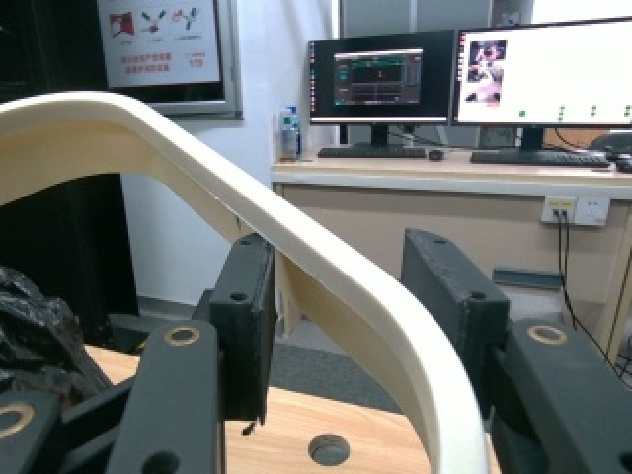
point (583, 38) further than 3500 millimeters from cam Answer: No.
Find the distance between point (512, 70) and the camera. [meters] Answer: 1.554 meters.
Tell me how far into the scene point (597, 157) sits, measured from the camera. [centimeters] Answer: 145.4 centimeters.
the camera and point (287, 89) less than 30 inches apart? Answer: No.
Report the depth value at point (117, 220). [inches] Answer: 64.7 inches.
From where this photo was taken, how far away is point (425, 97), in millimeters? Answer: 1711 millimeters.
